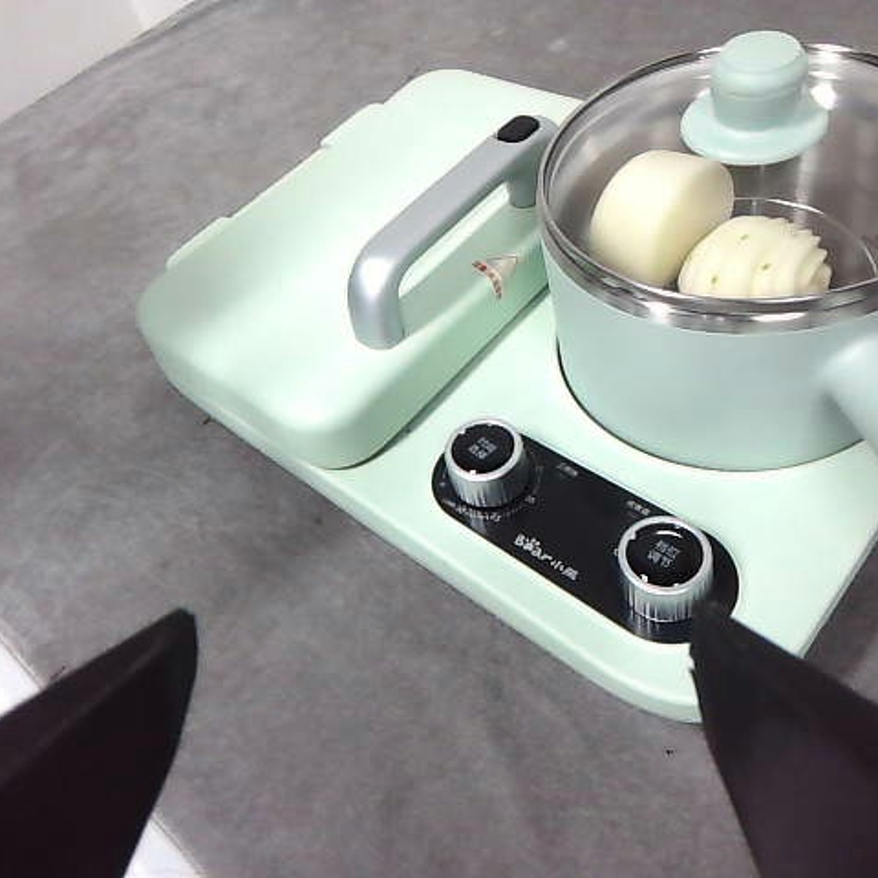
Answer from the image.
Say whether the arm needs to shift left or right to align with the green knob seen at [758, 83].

right

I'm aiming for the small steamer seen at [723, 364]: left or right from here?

right

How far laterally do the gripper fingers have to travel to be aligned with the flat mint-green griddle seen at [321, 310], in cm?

5.8 cm left

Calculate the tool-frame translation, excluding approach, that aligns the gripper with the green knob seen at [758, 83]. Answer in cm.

10.2 cm right; 8.2 cm up

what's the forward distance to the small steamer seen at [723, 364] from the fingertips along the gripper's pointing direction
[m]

approx. 0.168 m

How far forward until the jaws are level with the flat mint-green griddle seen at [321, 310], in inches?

approx. 11.0 in

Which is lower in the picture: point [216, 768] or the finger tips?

point [216, 768]

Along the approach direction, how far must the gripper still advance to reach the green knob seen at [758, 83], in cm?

approx. 19.0 cm

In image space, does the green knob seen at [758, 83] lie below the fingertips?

no

